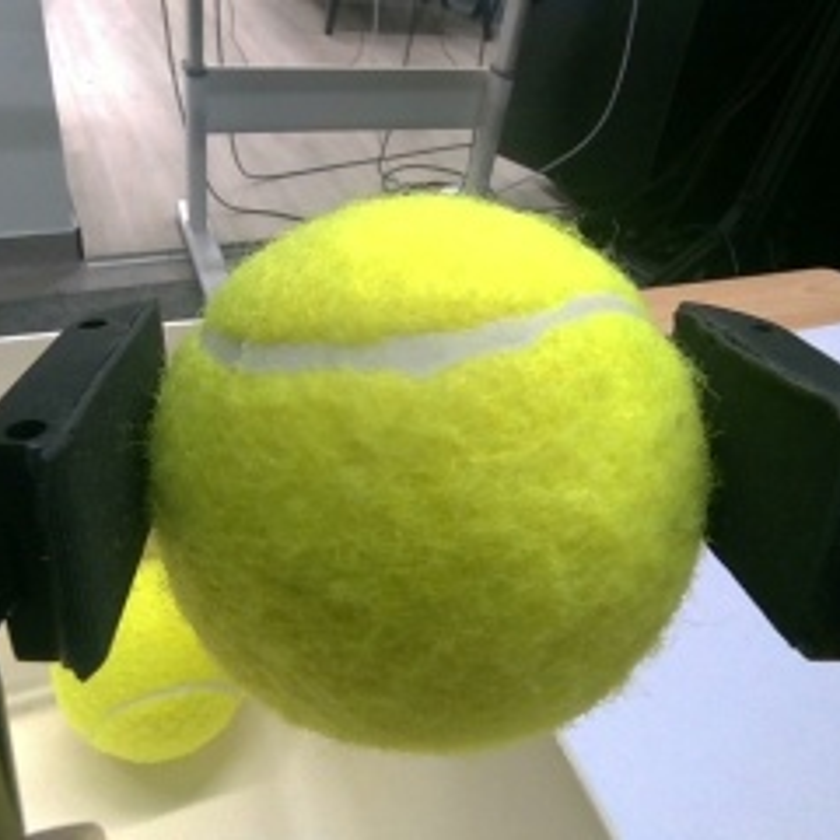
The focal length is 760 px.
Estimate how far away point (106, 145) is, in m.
2.229
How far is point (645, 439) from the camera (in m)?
0.064
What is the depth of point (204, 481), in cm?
6.6
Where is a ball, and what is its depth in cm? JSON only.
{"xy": [432, 474], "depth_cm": 5.8}
